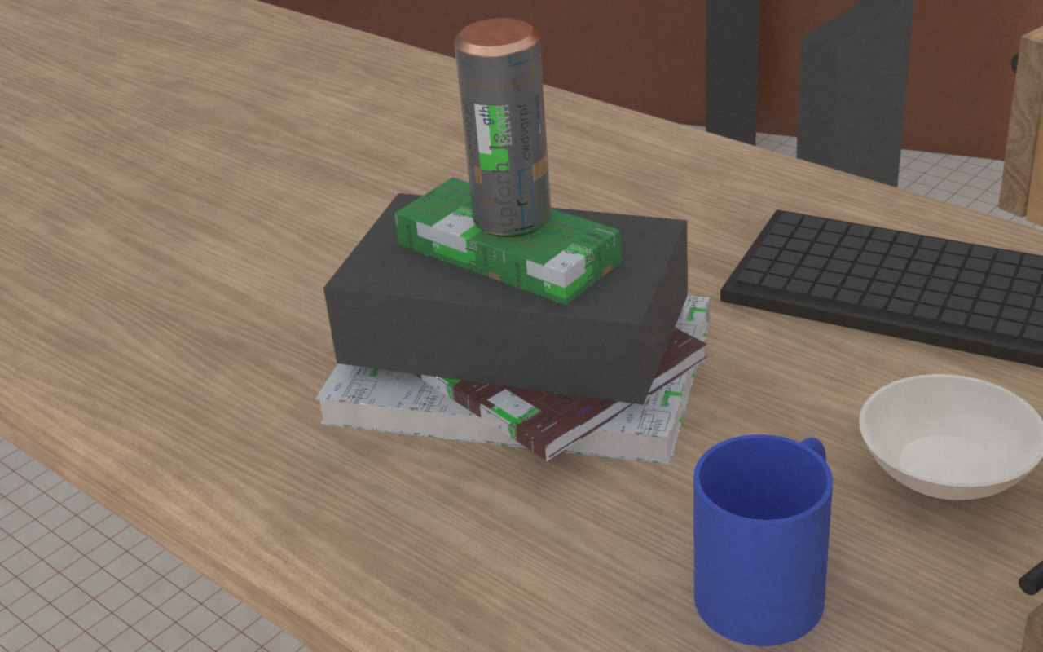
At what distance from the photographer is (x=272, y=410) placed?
0.986 meters

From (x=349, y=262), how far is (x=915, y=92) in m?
2.295

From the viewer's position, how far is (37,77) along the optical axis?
1.526 meters

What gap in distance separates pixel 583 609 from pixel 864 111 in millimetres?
1677

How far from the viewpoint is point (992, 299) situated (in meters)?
1.006

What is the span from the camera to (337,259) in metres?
1.154

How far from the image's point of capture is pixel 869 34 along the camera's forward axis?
2230 millimetres

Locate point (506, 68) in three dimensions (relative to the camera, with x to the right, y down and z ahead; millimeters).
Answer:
(-9, -157, 846)

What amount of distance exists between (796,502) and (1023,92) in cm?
31.8

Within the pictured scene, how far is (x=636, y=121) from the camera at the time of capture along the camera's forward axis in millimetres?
1330

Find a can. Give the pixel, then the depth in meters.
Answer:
(504, 125), 0.867 meters

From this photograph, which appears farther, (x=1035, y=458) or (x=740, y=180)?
(x=740, y=180)

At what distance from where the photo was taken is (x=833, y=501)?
2.837 feet

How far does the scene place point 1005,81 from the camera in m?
2.899

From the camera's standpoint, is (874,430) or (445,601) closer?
(445,601)

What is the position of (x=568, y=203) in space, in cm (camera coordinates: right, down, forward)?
(4.1, -10.6, 120.5)

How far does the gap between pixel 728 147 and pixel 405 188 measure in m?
0.297

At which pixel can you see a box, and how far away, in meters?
[508, 323], 0.899 meters

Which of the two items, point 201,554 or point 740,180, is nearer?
point 201,554
